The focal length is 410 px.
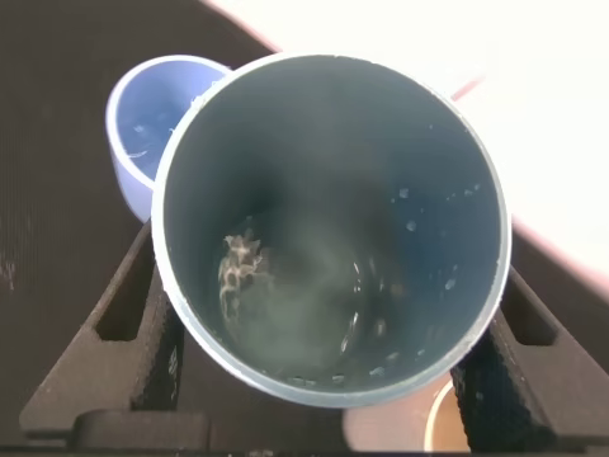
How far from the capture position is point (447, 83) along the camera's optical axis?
1.179 feet

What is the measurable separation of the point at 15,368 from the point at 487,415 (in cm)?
24.4

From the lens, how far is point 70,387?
7.2 cm

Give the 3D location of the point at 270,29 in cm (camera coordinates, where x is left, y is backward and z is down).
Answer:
(3.0, -36.5, -17.6)

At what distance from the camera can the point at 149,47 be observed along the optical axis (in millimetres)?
317

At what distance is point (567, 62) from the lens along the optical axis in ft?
1.06

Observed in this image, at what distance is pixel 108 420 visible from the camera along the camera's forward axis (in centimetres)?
6.7

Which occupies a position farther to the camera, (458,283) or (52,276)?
(52,276)

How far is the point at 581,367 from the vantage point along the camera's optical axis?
0.08 metres

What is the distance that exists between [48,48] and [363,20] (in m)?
0.24

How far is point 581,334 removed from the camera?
0.43 m

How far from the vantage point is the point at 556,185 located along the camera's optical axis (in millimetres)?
402

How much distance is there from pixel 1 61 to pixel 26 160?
7.7cm

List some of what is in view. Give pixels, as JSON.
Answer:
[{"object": "little water", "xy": [297, 305]}]

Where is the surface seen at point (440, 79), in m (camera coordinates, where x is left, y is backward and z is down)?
(-0.116, -0.360, -0.127)

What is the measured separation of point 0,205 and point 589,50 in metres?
0.42

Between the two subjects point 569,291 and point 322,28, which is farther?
point 569,291

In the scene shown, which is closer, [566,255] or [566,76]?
[566,76]
